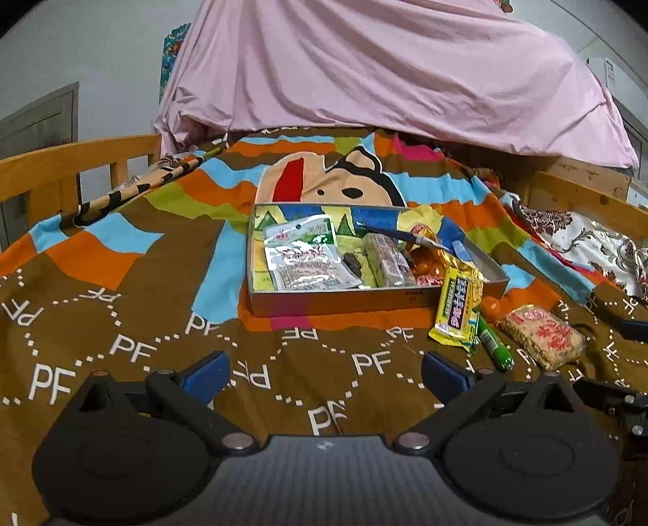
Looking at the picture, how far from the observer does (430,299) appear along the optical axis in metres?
0.342

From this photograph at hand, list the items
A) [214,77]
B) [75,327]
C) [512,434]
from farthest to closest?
[214,77] → [75,327] → [512,434]

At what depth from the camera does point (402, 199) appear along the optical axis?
0.595 m

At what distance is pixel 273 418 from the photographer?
0.579ft

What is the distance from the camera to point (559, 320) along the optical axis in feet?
0.925

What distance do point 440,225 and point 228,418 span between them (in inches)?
19.15

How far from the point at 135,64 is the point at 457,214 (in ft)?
4.237

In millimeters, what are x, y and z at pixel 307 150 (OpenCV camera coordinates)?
(-43, -297, 637)

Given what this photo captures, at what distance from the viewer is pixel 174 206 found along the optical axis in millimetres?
394

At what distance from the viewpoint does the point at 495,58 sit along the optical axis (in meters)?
0.571

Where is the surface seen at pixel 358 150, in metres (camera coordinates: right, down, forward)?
(0.072, -0.295, 0.629)

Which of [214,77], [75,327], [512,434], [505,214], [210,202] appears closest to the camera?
[512,434]

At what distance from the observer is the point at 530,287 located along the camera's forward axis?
376mm

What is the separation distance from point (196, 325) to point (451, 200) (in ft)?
1.860

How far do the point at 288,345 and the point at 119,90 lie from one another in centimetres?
130.4

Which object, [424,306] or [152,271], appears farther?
[424,306]

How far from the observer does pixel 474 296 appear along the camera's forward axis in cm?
31.5

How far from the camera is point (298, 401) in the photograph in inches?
7.59

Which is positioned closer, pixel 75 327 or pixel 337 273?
pixel 75 327

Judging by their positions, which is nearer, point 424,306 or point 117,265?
point 117,265

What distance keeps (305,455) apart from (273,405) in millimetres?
145

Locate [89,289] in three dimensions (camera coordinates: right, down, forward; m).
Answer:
(-0.200, 0.007, 0.196)

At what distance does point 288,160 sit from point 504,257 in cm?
46.8
